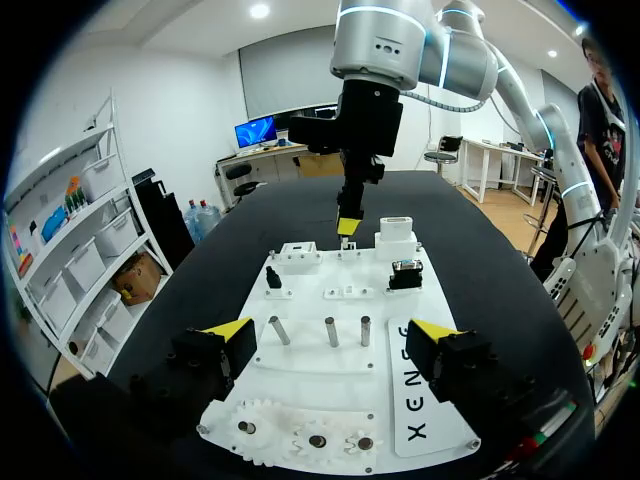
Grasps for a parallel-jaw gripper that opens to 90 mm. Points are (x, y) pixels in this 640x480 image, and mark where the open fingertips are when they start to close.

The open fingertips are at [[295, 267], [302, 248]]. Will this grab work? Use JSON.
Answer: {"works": true}

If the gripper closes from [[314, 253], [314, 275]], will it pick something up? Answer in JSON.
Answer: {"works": false, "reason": "finger_hits_object"}

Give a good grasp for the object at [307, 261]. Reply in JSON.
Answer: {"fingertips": [[281, 268], [317, 247]]}

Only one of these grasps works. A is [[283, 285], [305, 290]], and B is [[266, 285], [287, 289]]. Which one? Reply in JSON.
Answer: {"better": "B", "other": "finger_hits_object"}

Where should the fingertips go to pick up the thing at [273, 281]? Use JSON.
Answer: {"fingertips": [[257, 299], [294, 275]]}

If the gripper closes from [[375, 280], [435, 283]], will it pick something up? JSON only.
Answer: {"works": true}

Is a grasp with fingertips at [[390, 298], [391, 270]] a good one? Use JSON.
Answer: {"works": true}

